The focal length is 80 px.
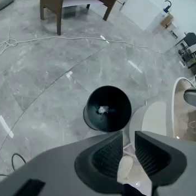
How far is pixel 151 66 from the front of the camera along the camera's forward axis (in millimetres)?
894

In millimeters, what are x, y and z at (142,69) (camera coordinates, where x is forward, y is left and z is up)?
(832, -508, 336)

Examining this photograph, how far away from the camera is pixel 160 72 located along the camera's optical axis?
91.6cm

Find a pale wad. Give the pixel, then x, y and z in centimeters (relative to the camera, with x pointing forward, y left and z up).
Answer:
[103,111], at (57.6, -3.7, -8.9)

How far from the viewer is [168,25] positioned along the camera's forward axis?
198.5cm

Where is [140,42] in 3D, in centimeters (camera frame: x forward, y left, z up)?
(100.0, -60.5, 85.9)

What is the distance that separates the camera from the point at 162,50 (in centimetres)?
117.3

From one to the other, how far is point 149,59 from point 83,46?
86.6 centimetres

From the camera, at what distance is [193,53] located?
4.730 ft

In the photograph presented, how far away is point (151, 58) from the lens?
951 millimetres

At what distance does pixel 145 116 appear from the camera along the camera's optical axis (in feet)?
1.467

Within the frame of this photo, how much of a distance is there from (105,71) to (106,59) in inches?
5.48

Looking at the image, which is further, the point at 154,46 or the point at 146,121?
the point at 154,46

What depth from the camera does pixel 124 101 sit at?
1.444 ft

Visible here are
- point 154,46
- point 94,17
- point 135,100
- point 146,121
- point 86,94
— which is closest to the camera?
point 146,121

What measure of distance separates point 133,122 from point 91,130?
286mm

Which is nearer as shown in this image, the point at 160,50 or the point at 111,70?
the point at 111,70

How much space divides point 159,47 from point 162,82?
0.912 metres
